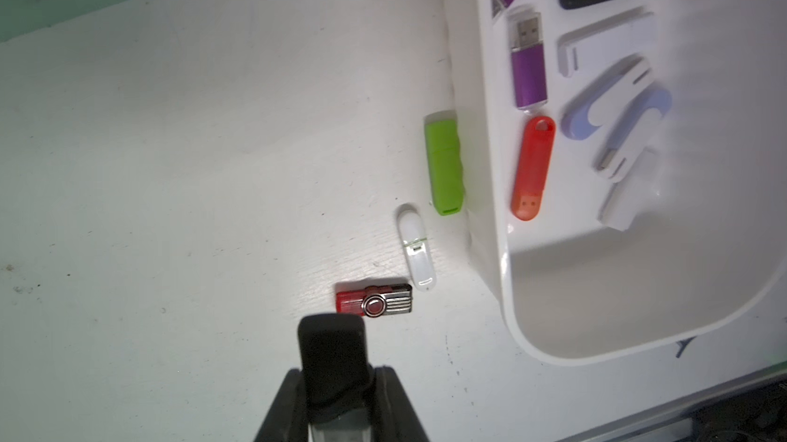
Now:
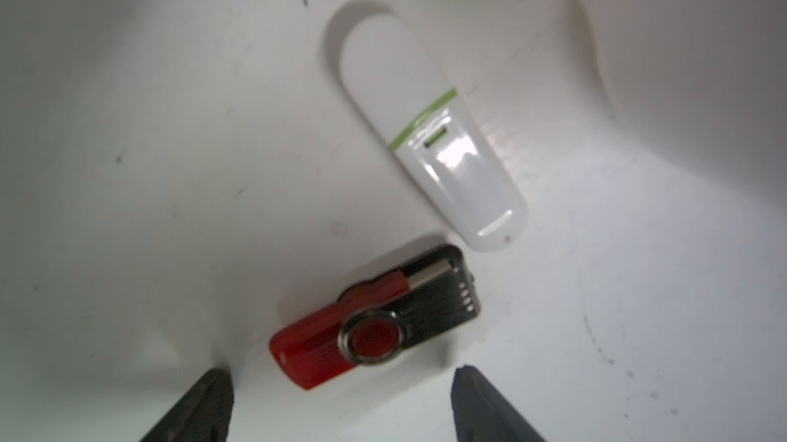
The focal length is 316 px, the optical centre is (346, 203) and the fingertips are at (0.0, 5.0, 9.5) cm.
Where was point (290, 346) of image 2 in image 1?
[342, 297]
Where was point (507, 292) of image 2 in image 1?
[422, 309]
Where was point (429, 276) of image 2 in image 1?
[399, 291]
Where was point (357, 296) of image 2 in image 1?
[373, 289]
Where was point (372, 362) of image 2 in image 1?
[370, 315]
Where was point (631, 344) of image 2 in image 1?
[461, 357]
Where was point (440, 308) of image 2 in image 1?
[398, 304]
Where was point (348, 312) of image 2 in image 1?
[368, 292]
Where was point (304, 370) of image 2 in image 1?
[344, 308]
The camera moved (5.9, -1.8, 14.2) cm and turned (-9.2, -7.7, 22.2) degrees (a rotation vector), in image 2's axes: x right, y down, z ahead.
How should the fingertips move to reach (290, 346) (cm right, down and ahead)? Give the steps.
In image 1: (342, 297)
Lens distortion: small
Without the rotation = (342, 297) rotated by (9.2, 7.7, -22.2) degrees = (409, 233)
Parallax in x = 409 - 290 = 119 px
Pixels from centre = 409 - 346 = 63 px
Depth = (focal length * move right - pixels from centre * move ahead) / parallax = (316 * 5.9 - 63 * 14.2) / 119 = (1864.4 - 894.6) / 119 = 969.8 / 119 = 8.1 cm
Right of the camera ~ -1.4 cm
Down from the camera ~ 3.4 cm
From the fingertips = (right, down, depth) - fingertips = (-1.4, 3.4, 8.1) - (0.0, 5.0, 9.5) = (-1.4, -1.6, -1.4) cm
Would the fingertips close on that exact spot? no
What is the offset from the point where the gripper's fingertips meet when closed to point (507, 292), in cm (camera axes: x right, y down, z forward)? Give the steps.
In image 1: (422, 309)
Lens distortion: small, but non-square pixels can throw off triangulation
Depth ~ 9.1 cm
Right of the camera ~ 4.7 cm
Down from the camera ~ 2.4 cm
From the fingertips = (right, down, depth) - fingertips = (4.7, 2.4, 9.1) - (0.0, 5.0, 9.5) = (4.7, -2.6, -0.4) cm
Would the fingertips close on that exact spot? no
